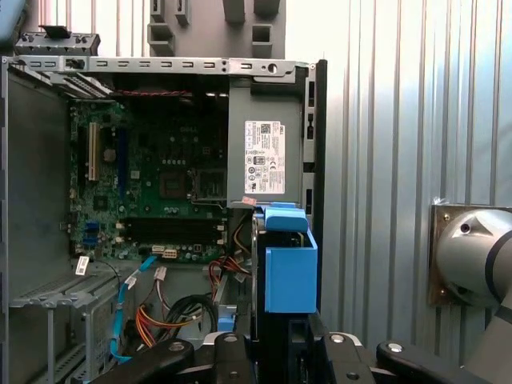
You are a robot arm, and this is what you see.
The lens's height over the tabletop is 49 cm.
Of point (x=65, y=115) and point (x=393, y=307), point (x=65, y=115) is higher.
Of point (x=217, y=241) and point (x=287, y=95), point (x=217, y=241) is lower.
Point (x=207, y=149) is 2 cm above the tabletop.
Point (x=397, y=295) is 0 cm above the tabletop.
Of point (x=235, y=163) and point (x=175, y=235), point (x=235, y=163) is higher.
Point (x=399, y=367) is 39 cm above the tabletop.
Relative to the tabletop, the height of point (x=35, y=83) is 8 cm.
